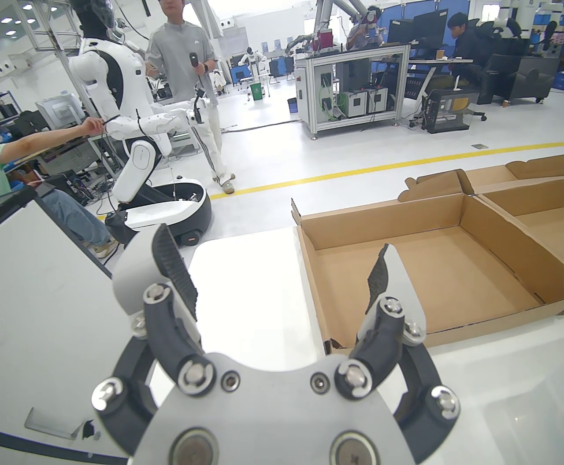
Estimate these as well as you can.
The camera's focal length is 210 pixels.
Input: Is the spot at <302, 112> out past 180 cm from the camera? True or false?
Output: true
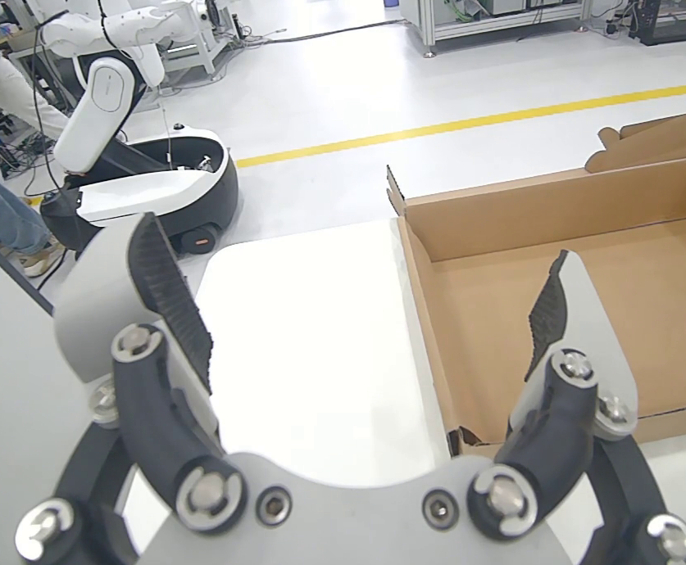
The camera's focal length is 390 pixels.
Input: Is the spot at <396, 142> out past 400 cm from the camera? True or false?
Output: false
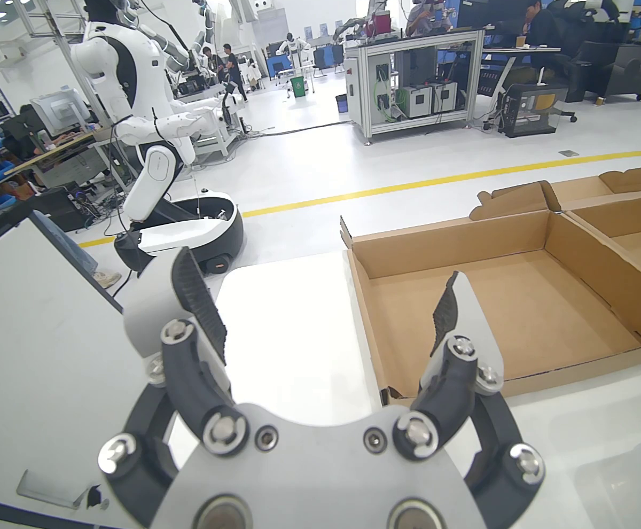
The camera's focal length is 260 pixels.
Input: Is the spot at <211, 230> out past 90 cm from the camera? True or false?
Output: true
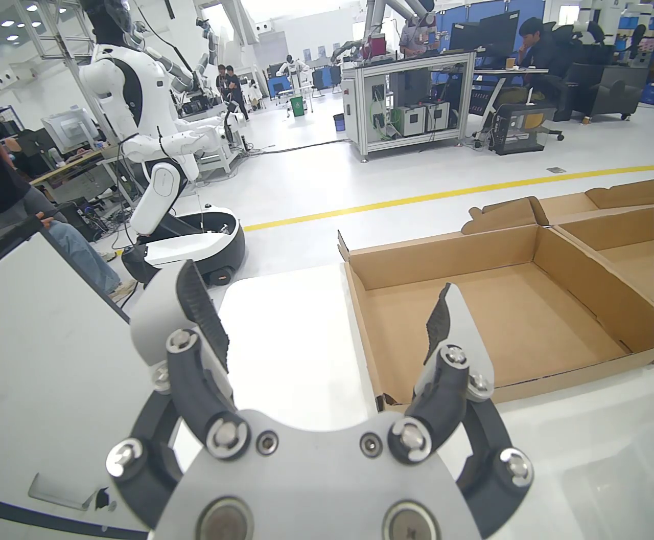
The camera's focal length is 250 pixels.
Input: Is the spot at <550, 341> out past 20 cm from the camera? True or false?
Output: true
